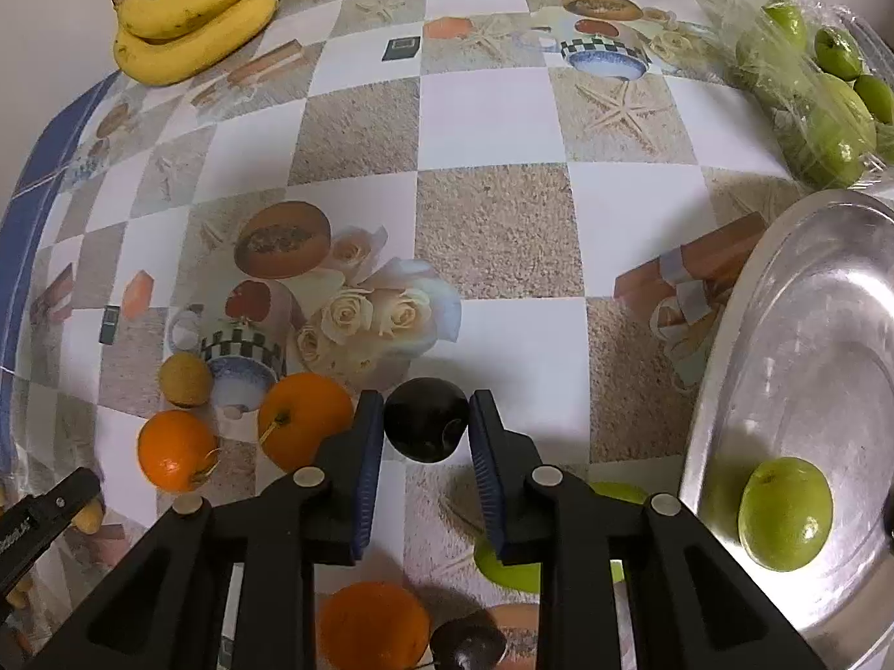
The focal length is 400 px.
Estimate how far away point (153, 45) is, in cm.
23.7
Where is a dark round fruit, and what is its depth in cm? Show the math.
Location: (424, 411)
Edge pixels: (387, 399), (461, 435)
Apparent size = sqrt((461 - 387)**2 + (435 - 399)**2) = 82 px
Real size ~ 2.6 cm
Depth = focal length * real size / apparent size = 400 * 2.6 / 82 = 12.7 cm
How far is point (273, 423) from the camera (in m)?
0.124
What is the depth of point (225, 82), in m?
0.237
